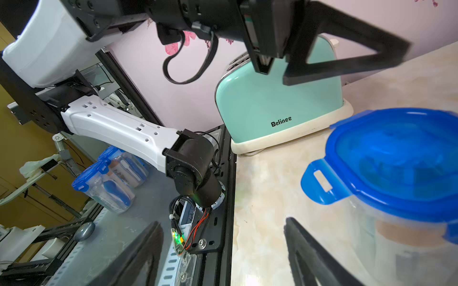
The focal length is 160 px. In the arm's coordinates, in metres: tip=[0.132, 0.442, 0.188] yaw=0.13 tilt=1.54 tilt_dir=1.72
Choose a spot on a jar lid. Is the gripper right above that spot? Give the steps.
Jar lid: at (396, 158)
Going straight down, the gripper lands: below the picture
Gap right in the picture ≈ 0.117 m
Gap up in the picture ≈ 0.029 m
Picture right, in the arm's axes = (cos(yaw), sin(yaw)) = (cos(0.13), sin(0.13)) = (0.992, 0.130)
Picture up, in the arm's axes = (-sin(yaw), cos(yaw)) = (-0.130, 0.992)
Move = gap right × picture right + gap up × picture up = 0.117 × (0.992, 0.130) + 0.029 × (-0.130, 0.992) = (0.112, 0.044) m
Goal = tip + move = (0.132, 0.442) + (0.112, 0.044) = (0.244, 0.486) m
Length of the move = √(0.112² + 0.044²) = 0.120 m
Lined up (within 0.02 m)? 0.120 ≥ 0.02, so no
